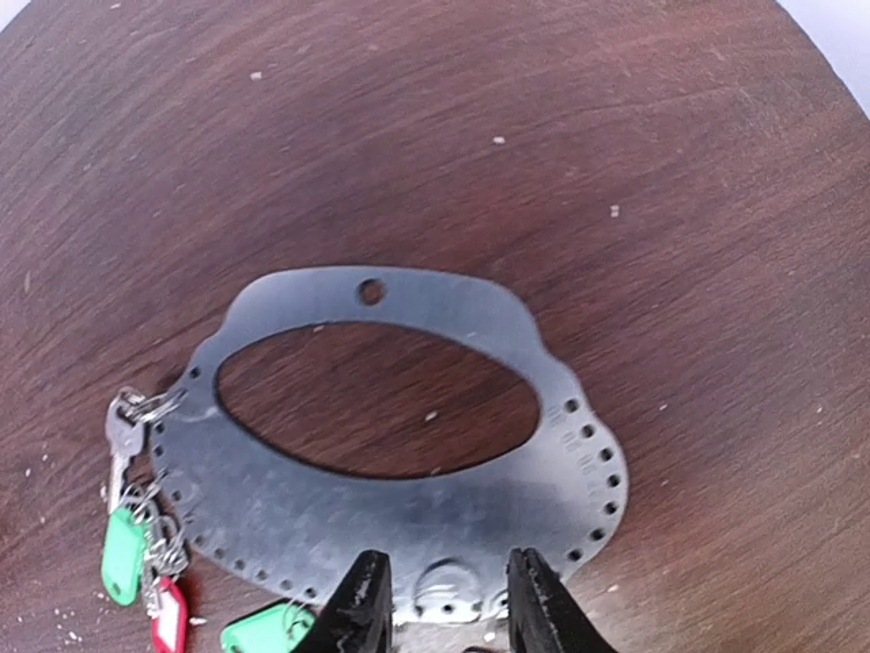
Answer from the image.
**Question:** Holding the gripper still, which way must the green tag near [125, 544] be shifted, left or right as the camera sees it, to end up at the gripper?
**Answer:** right

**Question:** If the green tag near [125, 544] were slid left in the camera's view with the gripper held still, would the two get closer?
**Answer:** no

